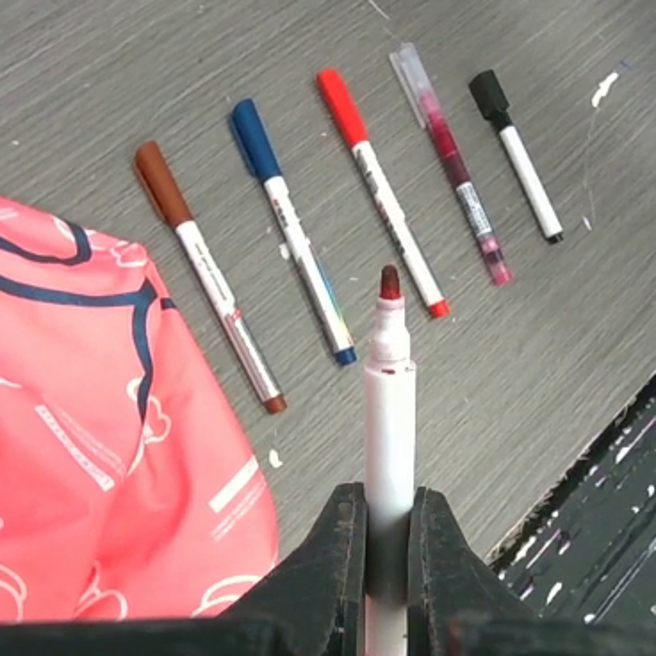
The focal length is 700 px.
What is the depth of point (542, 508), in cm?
39.4
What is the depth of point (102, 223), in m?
0.326
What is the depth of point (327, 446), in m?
0.352
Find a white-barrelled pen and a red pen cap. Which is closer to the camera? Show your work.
White-barrelled pen: pixel (389, 369), depth: about 11.7 cm
Red pen cap: pixel (334, 93), depth: about 36.3 cm
Comparison: 11.7 < 36.3
Closer to the camera: white-barrelled pen
